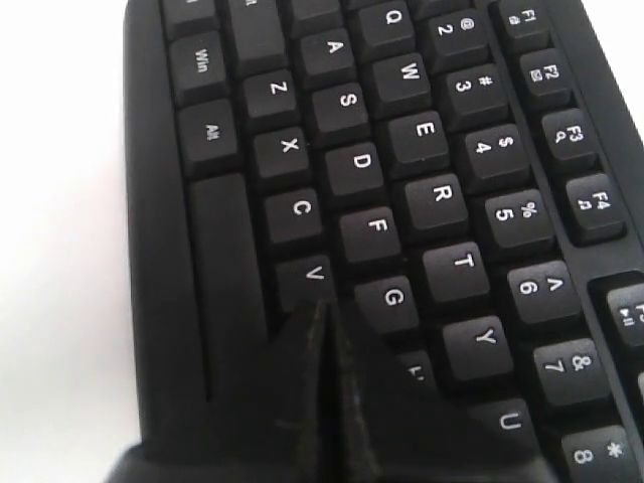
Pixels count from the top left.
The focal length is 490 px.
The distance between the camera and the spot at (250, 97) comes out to 15 centimetres.
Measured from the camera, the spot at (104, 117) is 17 centimetres away.
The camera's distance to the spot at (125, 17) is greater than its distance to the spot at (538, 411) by 5 centimetres.
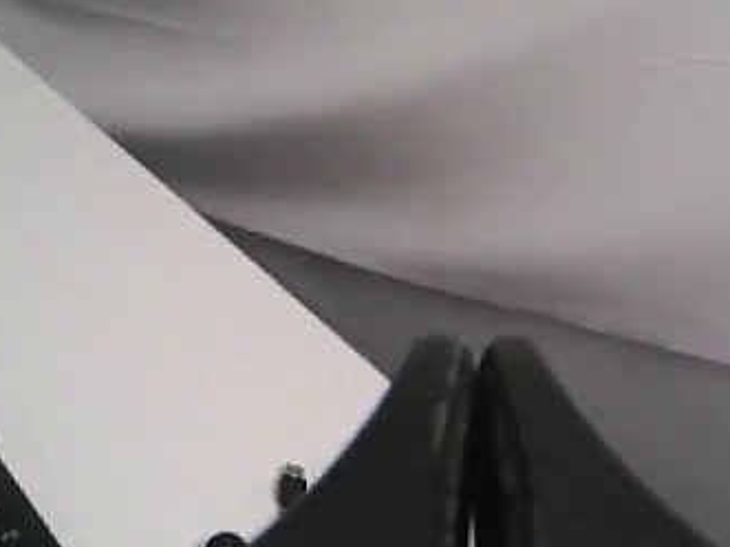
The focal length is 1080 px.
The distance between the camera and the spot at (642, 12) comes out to 81 centimetres.
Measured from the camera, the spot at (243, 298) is 81 centimetres away.
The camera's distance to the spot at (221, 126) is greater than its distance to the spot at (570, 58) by 20 centimetres.
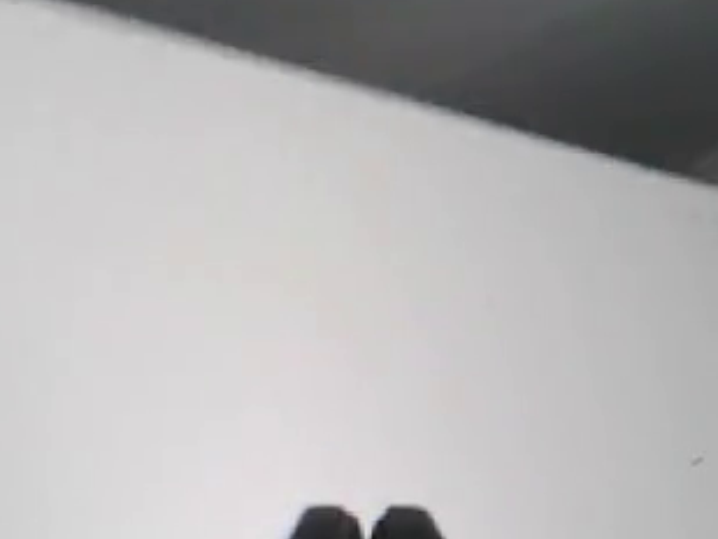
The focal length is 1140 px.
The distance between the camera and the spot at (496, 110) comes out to 79 centimetres.
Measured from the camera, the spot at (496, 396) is 40 centimetres away.
